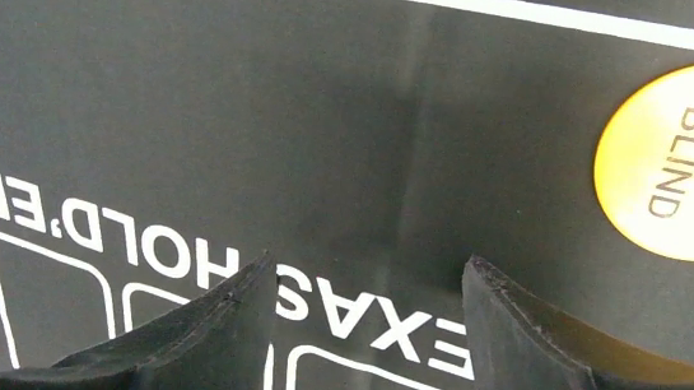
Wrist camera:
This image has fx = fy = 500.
the yellow button at <688, 154> distance from fingertips ... 8.8 cm
